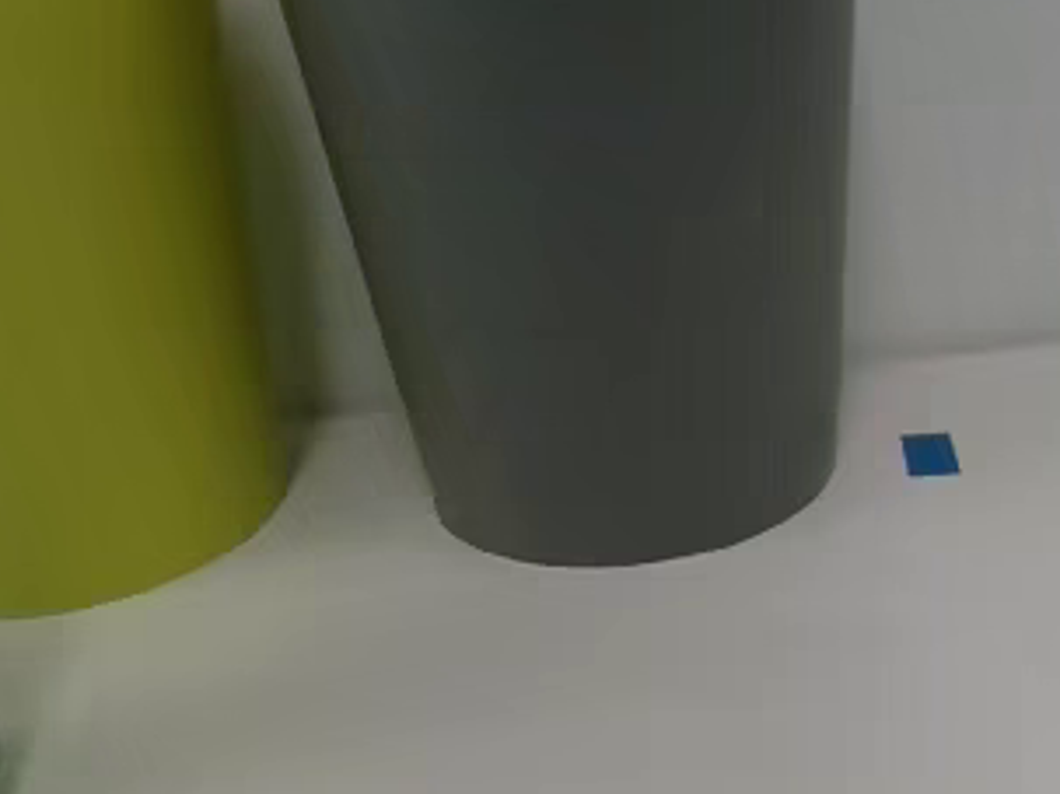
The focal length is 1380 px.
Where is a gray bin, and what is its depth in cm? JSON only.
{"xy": [592, 169], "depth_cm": 40.1}
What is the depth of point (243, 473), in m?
0.525
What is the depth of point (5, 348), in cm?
44.2
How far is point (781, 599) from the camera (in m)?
0.444
